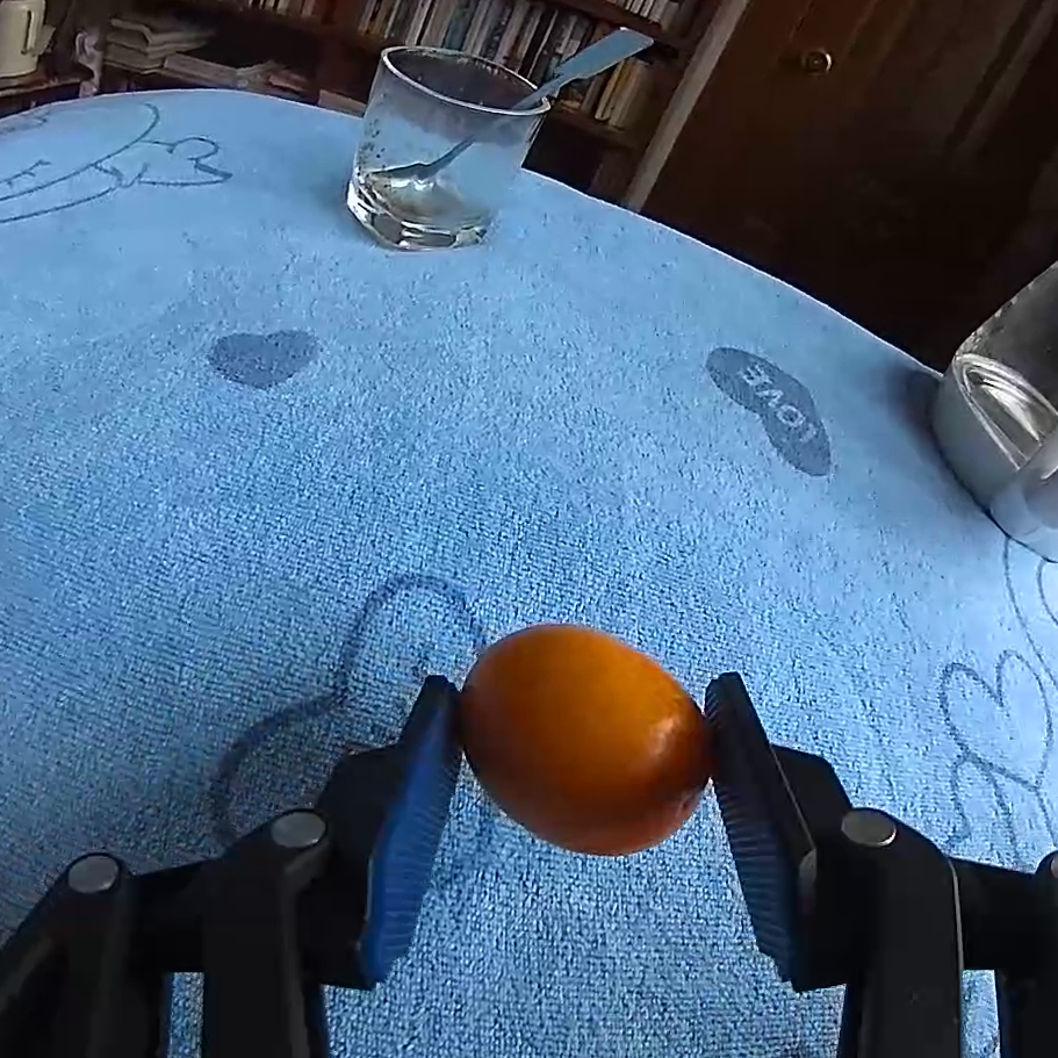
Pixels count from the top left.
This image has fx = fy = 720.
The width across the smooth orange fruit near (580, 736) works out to 4.2 centimeters.
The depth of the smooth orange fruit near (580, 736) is 10.1 centimeters.
